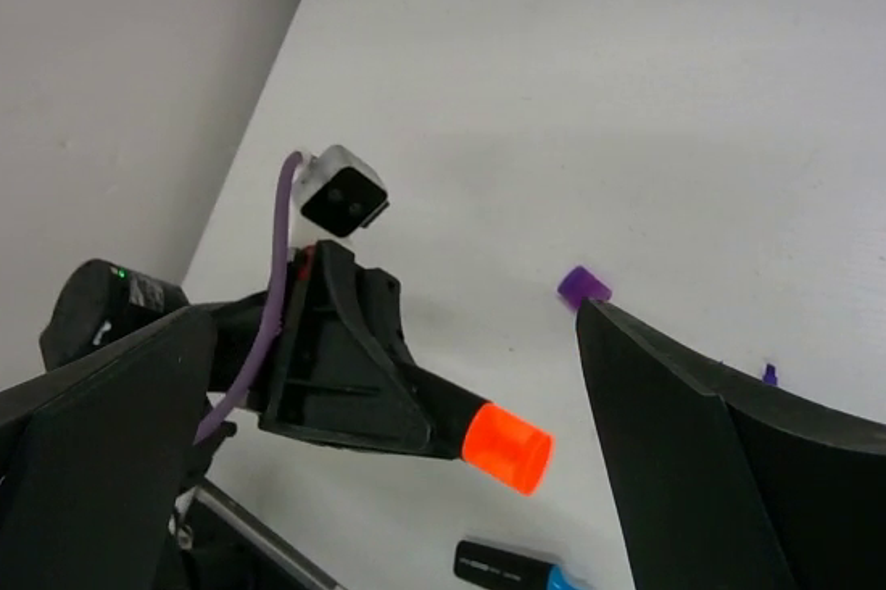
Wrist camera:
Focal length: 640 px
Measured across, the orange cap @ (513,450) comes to 34mm.
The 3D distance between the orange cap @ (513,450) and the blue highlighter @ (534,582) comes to 195mm.
